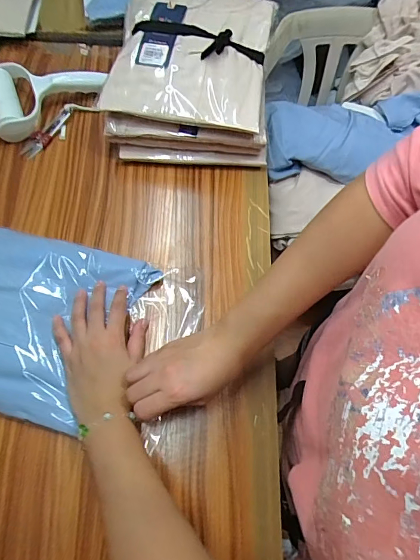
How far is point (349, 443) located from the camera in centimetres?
20.3

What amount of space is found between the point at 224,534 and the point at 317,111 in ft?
2.581

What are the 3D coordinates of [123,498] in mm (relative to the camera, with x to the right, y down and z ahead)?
(-67, 171, 305)

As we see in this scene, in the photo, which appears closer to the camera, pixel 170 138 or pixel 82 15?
pixel 170 138

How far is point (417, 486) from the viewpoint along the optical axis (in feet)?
0.526

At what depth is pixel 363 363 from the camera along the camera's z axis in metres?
0.232

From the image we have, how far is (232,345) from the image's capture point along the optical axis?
1.224ft

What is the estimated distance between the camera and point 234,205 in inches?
21.40

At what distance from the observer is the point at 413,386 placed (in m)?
0.196

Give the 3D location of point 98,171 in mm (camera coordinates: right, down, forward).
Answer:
(-160, -155, 556)

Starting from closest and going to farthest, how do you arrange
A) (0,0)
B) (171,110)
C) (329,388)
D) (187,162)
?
(329,388), (171,110), (187,162), (0,0)

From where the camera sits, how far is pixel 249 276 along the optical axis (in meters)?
0.502

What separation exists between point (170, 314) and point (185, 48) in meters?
0.350

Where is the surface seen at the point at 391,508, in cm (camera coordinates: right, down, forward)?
(7.7, 9.7, 16.7)

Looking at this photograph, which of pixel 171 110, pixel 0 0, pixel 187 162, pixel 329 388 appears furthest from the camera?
pixel 0 0

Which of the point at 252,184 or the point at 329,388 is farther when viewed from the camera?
the point at 252,184

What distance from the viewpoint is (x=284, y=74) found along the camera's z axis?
4.782 feet

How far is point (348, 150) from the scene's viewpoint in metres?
0.793

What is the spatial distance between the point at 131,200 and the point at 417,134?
1.186 ft

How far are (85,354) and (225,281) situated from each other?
0.188m

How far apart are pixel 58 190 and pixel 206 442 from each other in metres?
0.381

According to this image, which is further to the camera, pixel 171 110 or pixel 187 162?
pixel 187 162

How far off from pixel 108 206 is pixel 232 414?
31.8 cm
